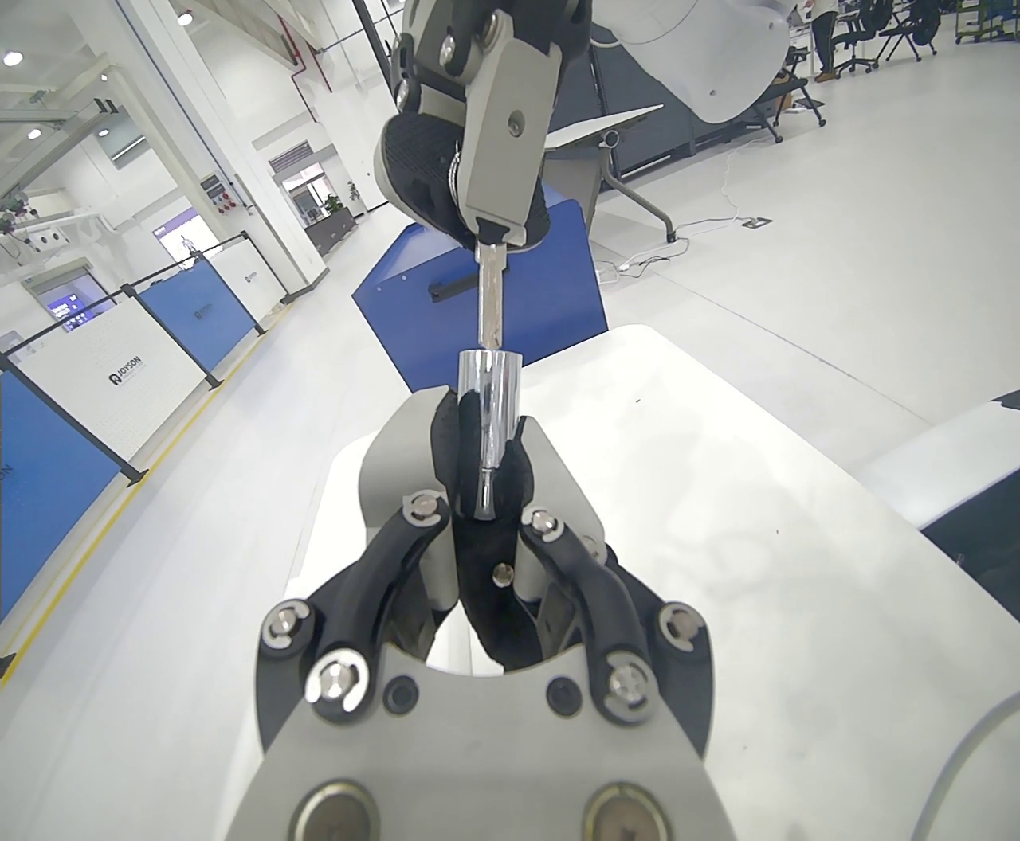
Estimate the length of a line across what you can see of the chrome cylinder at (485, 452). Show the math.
Physical span ≈ 4.9 cm
Endpoints: (482, 519), (491, 351)
Span in the image = sqrt((491 - 482)^2 + (519 - 351)^2) = 168 px
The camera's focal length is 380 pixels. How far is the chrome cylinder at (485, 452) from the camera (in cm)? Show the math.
Depth = focal length * physical span / span in the image = 380 * 4.9 / 168 = 11.1 cm
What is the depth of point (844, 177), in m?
2.129
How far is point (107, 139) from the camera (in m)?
4.234
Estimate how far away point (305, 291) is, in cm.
588.8
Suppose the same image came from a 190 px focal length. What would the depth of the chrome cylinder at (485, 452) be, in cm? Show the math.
Depth = focal length * physical span / span in the image = 190 * 4.9 / 168 = 5.5 cm
